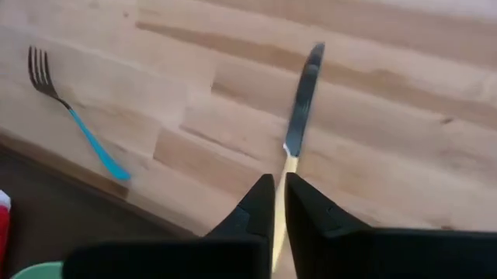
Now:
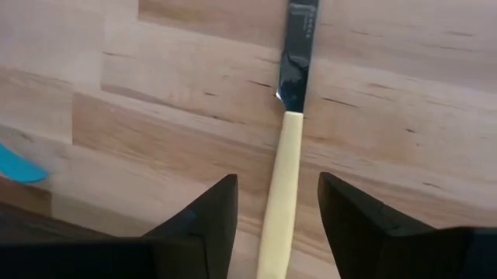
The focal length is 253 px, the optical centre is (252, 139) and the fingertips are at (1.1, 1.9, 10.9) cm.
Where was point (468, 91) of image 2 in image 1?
[394, 156]
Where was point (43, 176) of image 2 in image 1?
[128, 177]
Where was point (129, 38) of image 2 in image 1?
[203, 102]
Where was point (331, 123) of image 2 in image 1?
[315, 166]
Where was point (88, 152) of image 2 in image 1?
[161, 165]
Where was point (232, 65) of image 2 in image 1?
[259, 125]
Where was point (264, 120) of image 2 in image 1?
[274, 159]
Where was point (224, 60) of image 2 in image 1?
[255, 121]
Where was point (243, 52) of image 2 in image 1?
[267, 118]
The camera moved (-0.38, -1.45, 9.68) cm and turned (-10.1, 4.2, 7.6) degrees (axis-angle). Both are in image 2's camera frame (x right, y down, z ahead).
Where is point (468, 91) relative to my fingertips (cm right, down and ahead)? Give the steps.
In image 1: (394, 156)
Lens distortion: small
With the camera's turn undone = (394, 156) rotated by (10.1, -4.2, -7.6) degrees = (370, 94)
Parallax in x = 370 - 468 = -98 px
Pixels from centre = 370 - 252 = 118 px
Depth = (focal length * move right - pixels from centre * move ahead) / parallax = (253 * (-0.38) - 118 * 9.68) / (-98) = (-96.14 - 1142.24) / (-98) = -1238.38 / (-98) = 12.6 cm
Right of the camera ~ 10.9 cm
Down from the camera ~ -2.5 cm
From the fingertips = (right, down, depth) - fingertips = (10.9, -2.5, 12.6) - (1.1, 1.9, 10.9) = (9.8, -4.4, 1.7) cm
Between the fingers? no
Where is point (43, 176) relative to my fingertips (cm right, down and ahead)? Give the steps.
In image 1: (128, 177)
Lens distortion: small
With the camera's turn undone = (128, 177) rotated by (10.1, -4.2, -7.6) degrees = (110, 150)
Parallax in x = 110 - 43 = 67 px
Pixels from centre = 110 - 252 = -142 px
Depth = (focal length * move right - pixels from centre * move ahead) / parallax = (253 * (-0.38) - (-142) * 9.68) / 67 = (-96.14 - (-1374.56)) / 67 = 1278.42 / 67 = 19.1 cm
Right of the camera ~ -16.0 cm
Down from the camera ~ 2.8 cm
From the fingertips = (right, down, depth) - fingertips = (-16.0, 2.8, 19.1) - (1.1, 1.9, 10.9) = (-17.1, 0.9, 8.2) cm
Between the fingers? no
